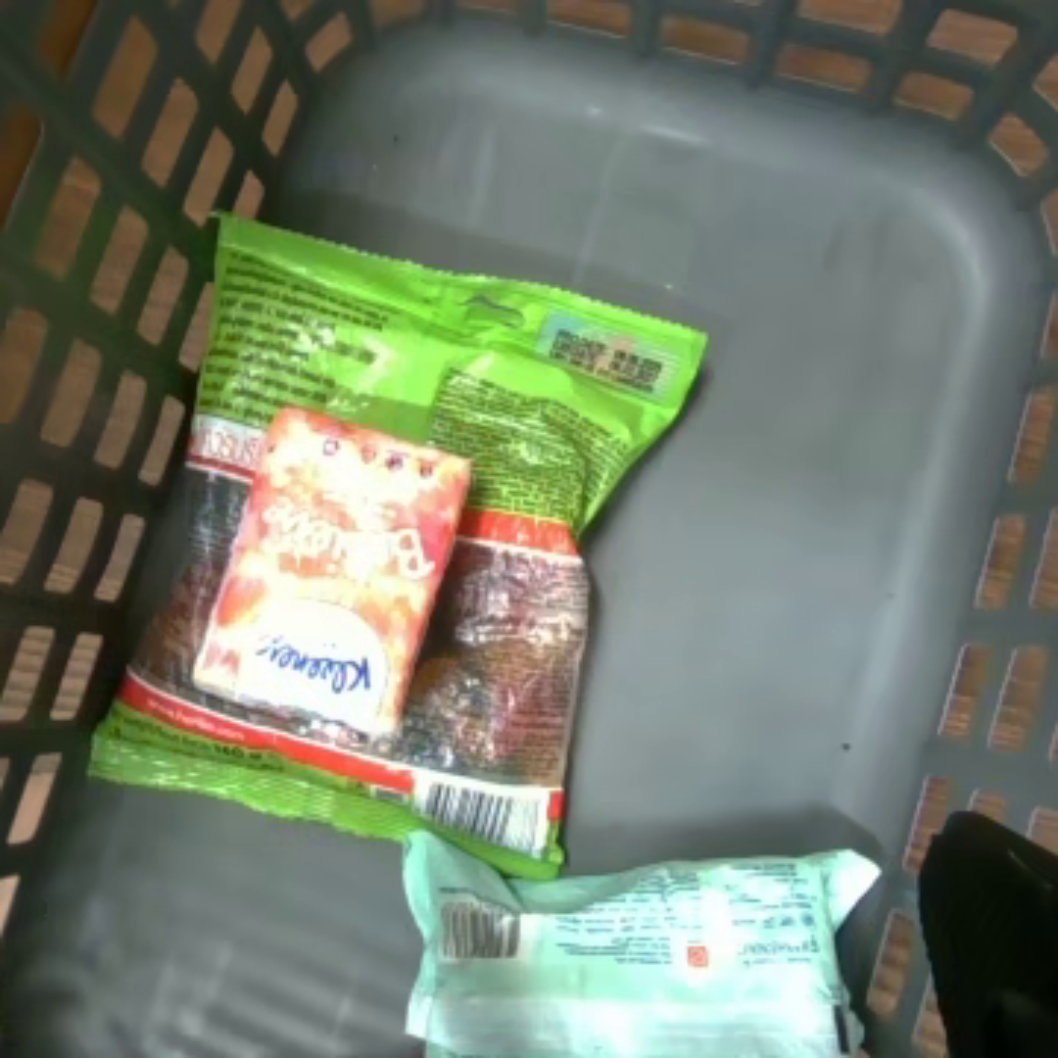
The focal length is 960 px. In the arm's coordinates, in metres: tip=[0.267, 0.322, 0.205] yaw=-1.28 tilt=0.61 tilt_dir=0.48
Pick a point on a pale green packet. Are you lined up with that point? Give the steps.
Pale green packet: pixel (665, 959)
Where the gripper would land if lowered straight down: (531, 741)
Offset right in the image ≈ 0.034 m
Offset up in the image ≈ -0.053 m
Image right, in the arm's axes = (cos(yaw), sin(yaw)) = (cos(-1.28), sin(-1.28)) = (0.287, -0.958)
Image up, in the arm's axes = (-sin(yaw), cos(yaw)) = (0.958, 0.287)
Move = offset right × image right + offset up × image up = 0.034 × (0.287, -0.958) + (-0.053) × (0.958, 0.287) = (-0.041, -0.048) m
New position = tip + move = (0.267, 0.322) + (-0.041, -0.048) = (0.226, 0.274) m
Length of the move = √((-0.041)² + (-0.048)²) = 0.063 m
Lined up (within 0.02 m)? 0.063 ≥ 0.02, so no
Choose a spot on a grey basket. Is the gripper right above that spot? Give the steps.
Grey basket: pixel (1003, 216)
Where the gripper would land if lowered straight down: (531, 741)
Offset right in the image ≈ 0.139 m
Offset up in the image ≈ 0.151 m
Image right, in the arm's axes = (cos(yaw), sin(yaw)) = (cos(-1.28), sin(-1.28)) = (0.287, -0.958)
Image up, in the arm's axes = (-sin(yaw), cos(yaw)) = (0.958, 0.287)
Move = offset right × image right + offset up × image up = 0.139 × (0.287, -0.958) + 0.151 × (0.958, 0.287) = (0.185, -0.090) m
New position = tip + move = (0.267, 0.322) + (0.185, -0.090) = (0.452, 0.232) m
Length of the move = √(0.185² + (-0.090)²) = 0.206 m
Lined up (within 0.02 m)? 0.206 ≥ 0.02, so no
